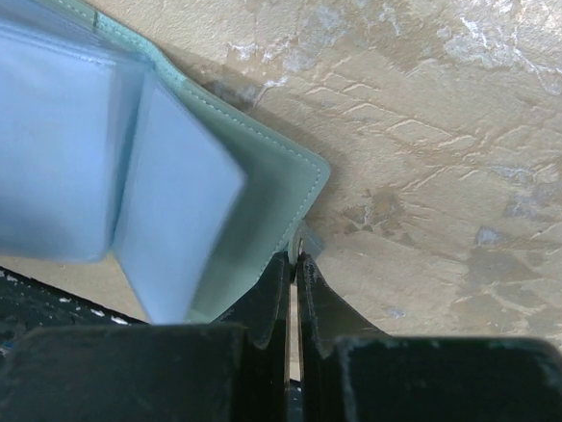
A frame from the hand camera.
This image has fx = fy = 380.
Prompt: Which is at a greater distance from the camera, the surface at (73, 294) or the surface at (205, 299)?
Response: surface at (73, 294)

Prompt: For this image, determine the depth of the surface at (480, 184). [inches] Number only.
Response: 5.2

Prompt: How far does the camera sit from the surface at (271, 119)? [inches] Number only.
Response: 5.6

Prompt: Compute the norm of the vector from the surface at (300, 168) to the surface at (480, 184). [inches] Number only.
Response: 2.6

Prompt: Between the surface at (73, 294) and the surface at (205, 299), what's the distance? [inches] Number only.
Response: 4.0

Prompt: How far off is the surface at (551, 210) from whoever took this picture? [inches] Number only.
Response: 5.2

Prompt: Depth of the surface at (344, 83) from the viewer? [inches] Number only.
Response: 5.1

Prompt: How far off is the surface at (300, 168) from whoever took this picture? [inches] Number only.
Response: 5.4

